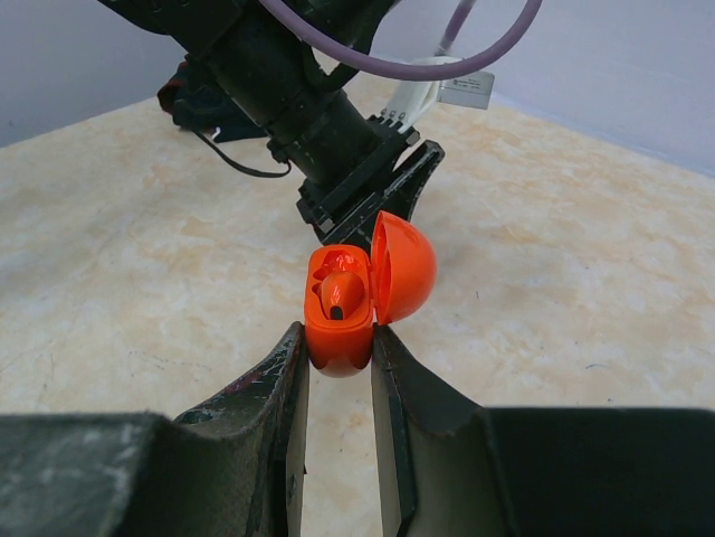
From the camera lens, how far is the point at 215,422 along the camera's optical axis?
2.76 inches

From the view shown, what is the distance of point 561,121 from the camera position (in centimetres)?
59.0

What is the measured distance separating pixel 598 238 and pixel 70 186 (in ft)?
1.858

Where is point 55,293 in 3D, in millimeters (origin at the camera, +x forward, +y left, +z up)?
(375, 261, -19)

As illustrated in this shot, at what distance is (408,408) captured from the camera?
79 millimetres

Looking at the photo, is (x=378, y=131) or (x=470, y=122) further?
(x=470, y=122)

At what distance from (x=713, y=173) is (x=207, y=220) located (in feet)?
1.869

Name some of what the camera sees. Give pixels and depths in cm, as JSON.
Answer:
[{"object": "orange charging case", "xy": [339, 336], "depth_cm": 12.0}]

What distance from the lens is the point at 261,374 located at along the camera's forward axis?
9.8cm

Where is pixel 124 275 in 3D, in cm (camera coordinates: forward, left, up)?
(39.0, 20.9, -0.3)

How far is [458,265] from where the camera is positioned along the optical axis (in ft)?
1.297

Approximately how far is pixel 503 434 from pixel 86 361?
364mm

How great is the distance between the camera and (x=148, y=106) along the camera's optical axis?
0.637m

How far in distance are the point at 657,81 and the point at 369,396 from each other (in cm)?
49.5

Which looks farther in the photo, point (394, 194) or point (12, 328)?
point (12, 328)

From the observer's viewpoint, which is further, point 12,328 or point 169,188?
point 169,188

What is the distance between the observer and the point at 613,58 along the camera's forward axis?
0.517 meters

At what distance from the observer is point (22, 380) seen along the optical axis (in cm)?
31.4
